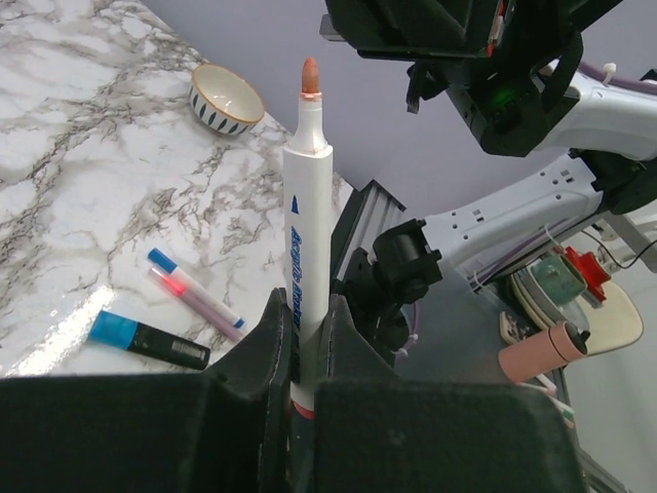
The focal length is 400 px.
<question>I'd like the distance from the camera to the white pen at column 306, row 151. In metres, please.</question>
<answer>0.095 metres</answer>
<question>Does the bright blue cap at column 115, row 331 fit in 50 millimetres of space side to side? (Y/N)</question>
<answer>Y</answer>
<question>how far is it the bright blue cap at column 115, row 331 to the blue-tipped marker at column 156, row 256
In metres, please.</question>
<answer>0.095 metres</answer>
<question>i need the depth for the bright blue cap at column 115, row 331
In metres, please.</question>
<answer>0.344 metres</answer>
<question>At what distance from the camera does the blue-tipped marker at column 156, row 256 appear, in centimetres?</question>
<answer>41.4 centimetres</answer>
